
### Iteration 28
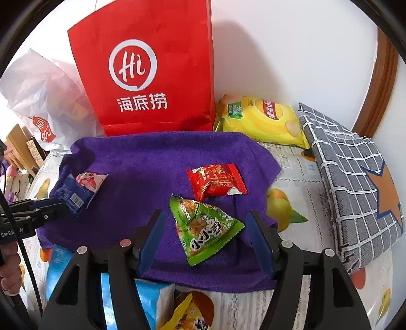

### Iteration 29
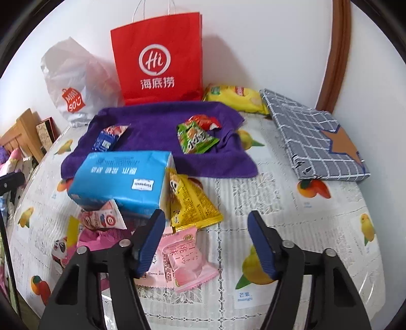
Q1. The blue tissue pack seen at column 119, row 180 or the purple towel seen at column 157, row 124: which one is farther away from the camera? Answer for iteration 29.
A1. purple towel

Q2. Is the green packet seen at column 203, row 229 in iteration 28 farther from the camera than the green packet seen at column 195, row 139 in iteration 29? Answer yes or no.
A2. no

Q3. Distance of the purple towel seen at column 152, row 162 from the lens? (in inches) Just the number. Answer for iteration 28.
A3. 9.7

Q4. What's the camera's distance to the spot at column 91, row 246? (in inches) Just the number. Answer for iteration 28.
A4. 6.1

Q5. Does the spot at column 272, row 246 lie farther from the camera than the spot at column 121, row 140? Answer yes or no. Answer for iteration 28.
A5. no

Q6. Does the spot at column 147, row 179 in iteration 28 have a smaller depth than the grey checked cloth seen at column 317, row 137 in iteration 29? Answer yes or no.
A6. yes

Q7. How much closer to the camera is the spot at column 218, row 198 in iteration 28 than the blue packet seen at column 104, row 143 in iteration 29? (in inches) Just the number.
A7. 3.0

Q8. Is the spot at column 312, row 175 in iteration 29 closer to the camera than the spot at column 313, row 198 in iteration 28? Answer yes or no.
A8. no

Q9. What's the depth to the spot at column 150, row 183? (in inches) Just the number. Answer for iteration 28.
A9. 8.6

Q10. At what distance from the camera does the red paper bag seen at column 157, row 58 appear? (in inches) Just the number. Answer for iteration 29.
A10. 11.2

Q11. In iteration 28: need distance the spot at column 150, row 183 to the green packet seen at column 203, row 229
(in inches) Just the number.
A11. 4.6

